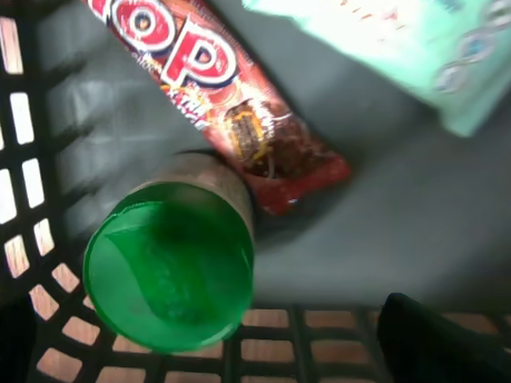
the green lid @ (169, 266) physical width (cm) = 6
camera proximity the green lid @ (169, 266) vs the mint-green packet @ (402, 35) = green lid
